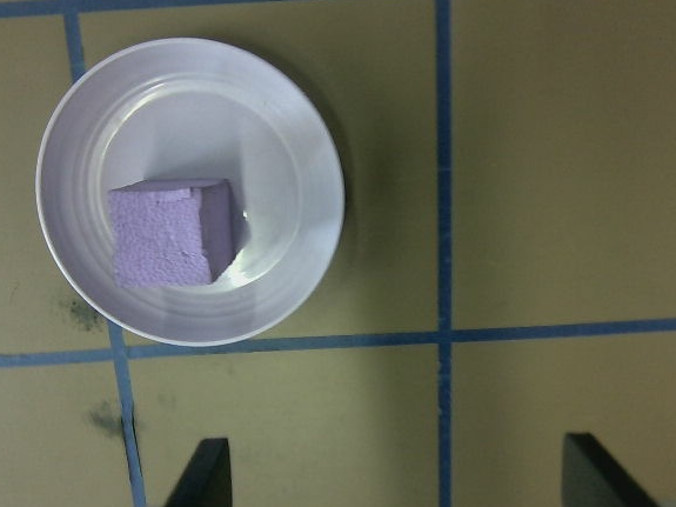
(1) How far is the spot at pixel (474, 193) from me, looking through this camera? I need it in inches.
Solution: Roughly 14.7 in
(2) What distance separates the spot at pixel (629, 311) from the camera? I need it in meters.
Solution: Roughly 0.388 m
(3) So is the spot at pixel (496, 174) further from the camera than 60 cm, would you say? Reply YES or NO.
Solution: NO
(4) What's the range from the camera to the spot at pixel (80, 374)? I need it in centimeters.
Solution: Roughly 41.1 cm
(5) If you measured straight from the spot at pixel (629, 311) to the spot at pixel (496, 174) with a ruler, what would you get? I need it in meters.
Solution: Roughly 0.142 m
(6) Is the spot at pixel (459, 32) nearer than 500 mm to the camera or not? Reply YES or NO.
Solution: YES
